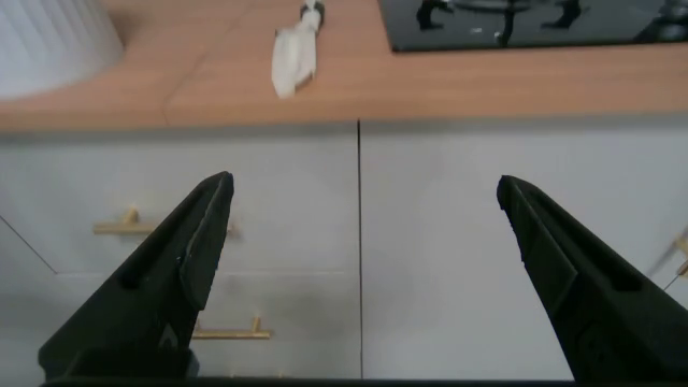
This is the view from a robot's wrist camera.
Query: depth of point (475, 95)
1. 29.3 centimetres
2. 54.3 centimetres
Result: 1
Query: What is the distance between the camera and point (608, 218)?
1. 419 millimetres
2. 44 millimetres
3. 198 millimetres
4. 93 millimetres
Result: 1
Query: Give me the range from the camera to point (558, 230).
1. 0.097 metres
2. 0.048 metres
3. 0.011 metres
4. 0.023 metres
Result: 1
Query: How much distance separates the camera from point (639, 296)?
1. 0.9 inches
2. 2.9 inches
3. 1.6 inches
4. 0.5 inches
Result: 2
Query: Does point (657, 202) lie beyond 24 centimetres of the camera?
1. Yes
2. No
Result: 1
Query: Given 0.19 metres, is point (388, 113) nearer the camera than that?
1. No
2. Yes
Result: 1
